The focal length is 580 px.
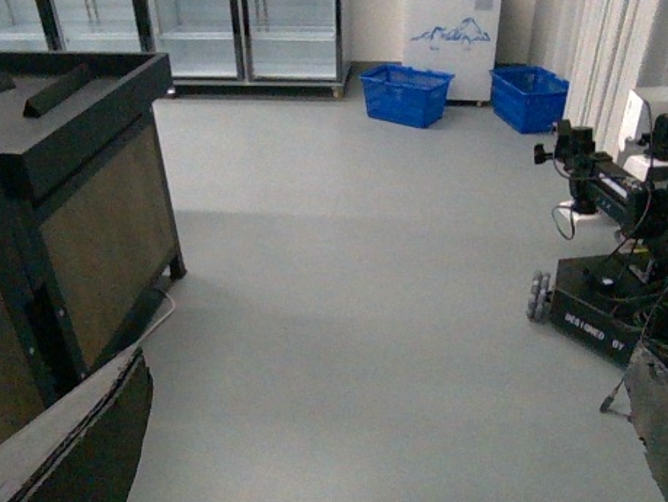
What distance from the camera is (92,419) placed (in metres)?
0.080

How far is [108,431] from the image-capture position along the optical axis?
0.084 meters

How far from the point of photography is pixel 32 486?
6.9 cm

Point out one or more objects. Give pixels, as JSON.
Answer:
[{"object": "dark wooden display stand", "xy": [37, 165]}, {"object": "white freezer", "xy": [451, 6]}]

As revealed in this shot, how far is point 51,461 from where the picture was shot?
7.3cm

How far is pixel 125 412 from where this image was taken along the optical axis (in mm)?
89

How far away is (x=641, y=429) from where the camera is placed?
96 mm

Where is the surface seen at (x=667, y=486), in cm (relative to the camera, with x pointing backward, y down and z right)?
(-9.0, 3.6, 5.1)

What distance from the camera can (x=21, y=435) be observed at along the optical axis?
7.7cm

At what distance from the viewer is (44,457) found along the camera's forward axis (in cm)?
7.2
